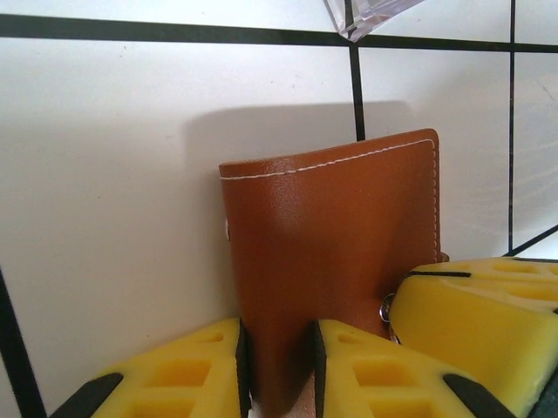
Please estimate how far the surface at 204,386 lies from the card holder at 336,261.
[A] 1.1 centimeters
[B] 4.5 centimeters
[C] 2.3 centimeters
B
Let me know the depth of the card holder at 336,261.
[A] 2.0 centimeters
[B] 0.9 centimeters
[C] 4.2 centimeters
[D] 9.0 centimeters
D
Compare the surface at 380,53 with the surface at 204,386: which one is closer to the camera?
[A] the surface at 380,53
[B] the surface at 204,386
B
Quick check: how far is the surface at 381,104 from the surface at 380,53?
1.6 centimeters
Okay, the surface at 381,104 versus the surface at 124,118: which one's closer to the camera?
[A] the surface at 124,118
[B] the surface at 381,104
A
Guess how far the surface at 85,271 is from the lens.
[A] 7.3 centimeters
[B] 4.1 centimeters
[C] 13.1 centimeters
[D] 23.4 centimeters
A
